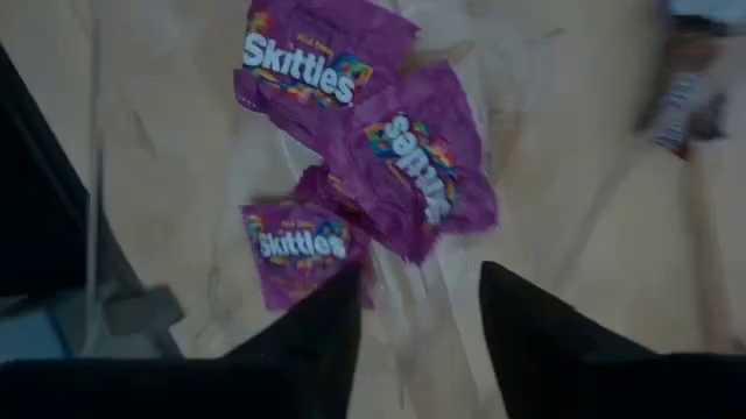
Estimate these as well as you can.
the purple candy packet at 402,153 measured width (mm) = 65
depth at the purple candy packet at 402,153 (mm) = 174
